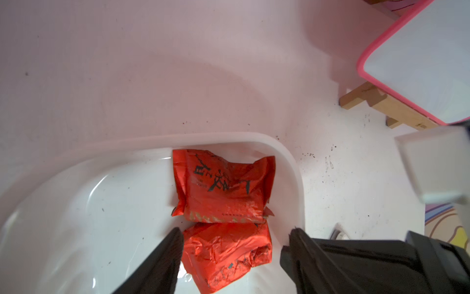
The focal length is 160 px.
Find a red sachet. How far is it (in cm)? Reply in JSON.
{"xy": [224, 190], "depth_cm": 13.1}
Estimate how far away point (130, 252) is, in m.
0.129
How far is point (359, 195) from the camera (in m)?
0.282
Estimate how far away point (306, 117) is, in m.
0.214
